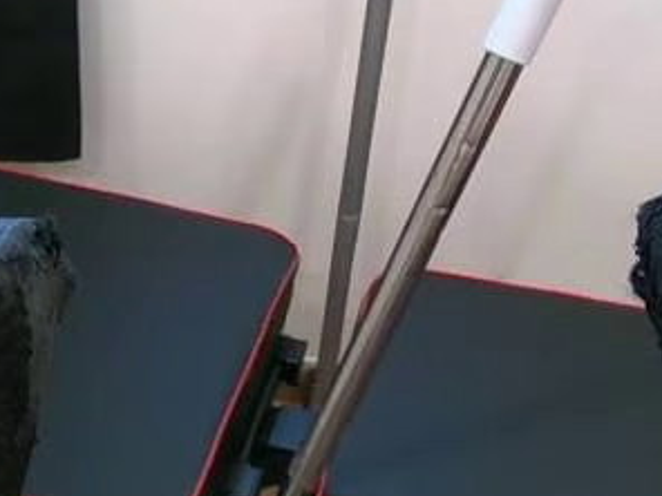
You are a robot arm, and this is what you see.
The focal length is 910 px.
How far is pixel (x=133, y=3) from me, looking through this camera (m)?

~0.831m

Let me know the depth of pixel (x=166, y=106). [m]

~0.898m

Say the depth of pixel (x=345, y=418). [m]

~0.478m

